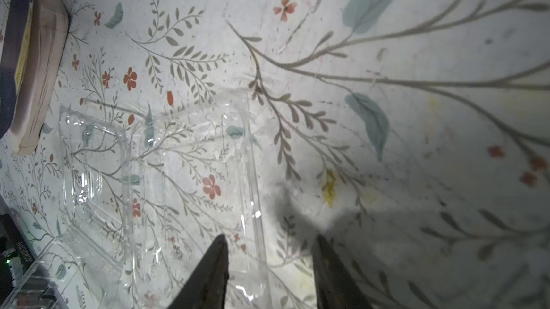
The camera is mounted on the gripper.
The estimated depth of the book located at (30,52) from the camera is 208mm.
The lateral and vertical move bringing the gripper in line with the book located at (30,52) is 235mm to the left and 53mm up.
